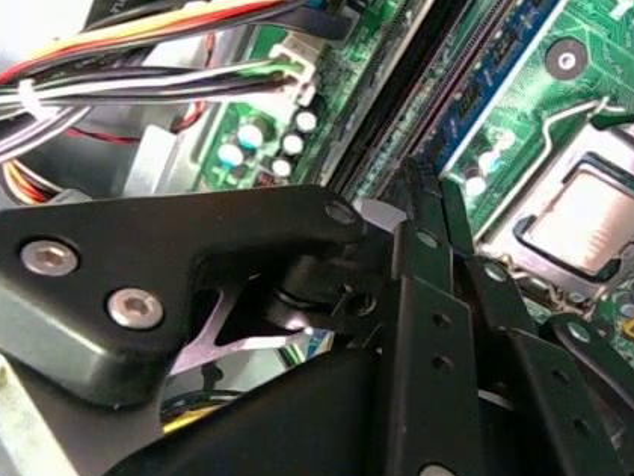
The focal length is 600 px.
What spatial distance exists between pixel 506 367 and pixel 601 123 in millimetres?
105

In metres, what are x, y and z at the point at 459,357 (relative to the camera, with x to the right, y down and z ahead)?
(0.021, 0.018, 0.088)

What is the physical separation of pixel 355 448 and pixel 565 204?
0.136 meters

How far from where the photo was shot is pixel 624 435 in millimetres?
99

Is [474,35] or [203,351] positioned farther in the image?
[474,35]

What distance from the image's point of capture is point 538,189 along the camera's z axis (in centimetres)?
18.3

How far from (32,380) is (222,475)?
0.028 m

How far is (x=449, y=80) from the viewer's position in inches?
6.77

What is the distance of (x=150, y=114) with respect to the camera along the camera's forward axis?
0.694 ft

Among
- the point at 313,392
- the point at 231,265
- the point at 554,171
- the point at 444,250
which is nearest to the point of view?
the point at 313,392

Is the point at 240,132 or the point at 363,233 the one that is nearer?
the point at 363,233

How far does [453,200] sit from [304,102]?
0.049m

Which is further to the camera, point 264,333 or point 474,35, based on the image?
point 474,35

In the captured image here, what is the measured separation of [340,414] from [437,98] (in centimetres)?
12.1

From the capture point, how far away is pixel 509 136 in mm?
180

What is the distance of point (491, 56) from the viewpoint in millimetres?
166

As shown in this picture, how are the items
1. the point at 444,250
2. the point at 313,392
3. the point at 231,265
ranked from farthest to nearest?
the point at 444,250 > the point at 231,265 > the point at 313,392

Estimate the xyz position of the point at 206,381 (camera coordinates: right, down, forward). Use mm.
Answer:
(-49, 65, 277)

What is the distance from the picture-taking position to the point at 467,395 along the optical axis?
8.1 centimetres

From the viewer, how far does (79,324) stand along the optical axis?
0.072 m

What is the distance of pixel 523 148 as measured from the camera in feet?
0.593

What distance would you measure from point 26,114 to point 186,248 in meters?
0.080

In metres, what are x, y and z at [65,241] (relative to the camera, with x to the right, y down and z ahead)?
(-0.033, 0.000, 0.083)
